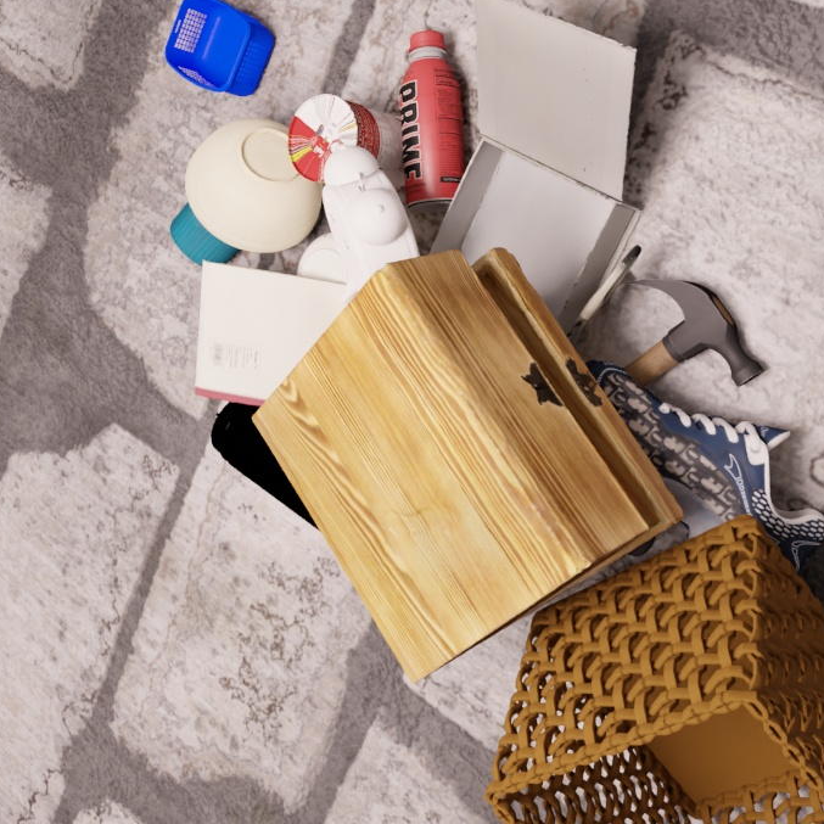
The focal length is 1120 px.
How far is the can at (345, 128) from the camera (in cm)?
114.6
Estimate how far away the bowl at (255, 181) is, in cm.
118.2
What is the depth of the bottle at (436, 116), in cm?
112.8
